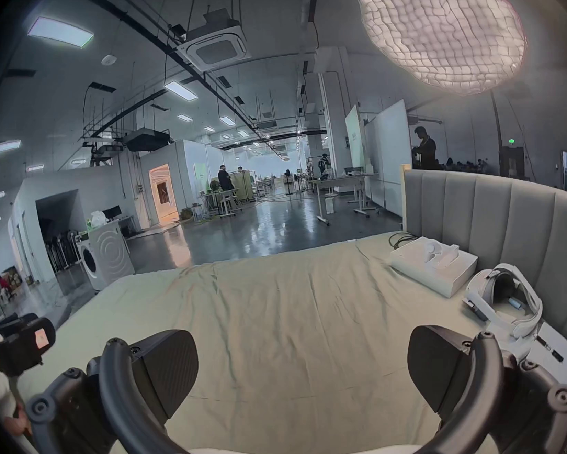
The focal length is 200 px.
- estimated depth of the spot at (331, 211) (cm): 380.7
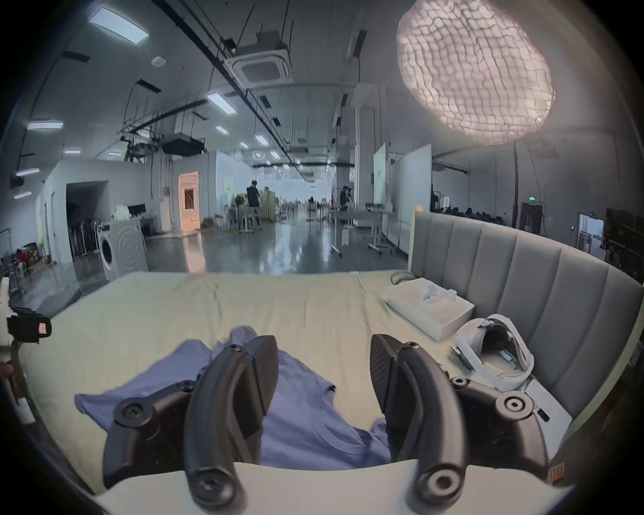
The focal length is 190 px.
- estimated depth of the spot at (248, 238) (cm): 455.7
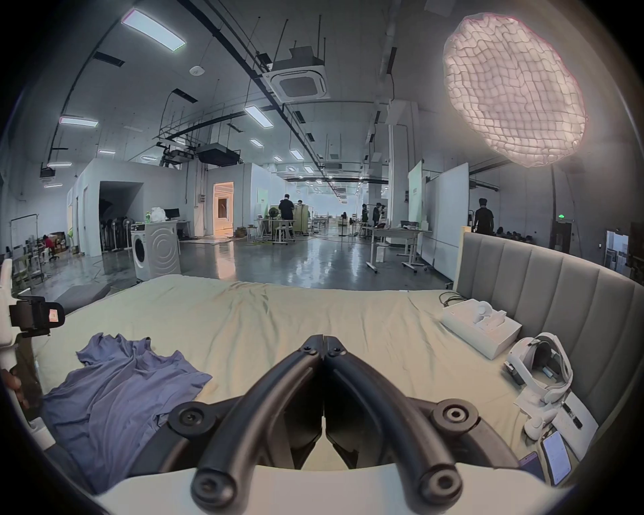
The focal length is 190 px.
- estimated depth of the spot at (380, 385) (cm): 6.1
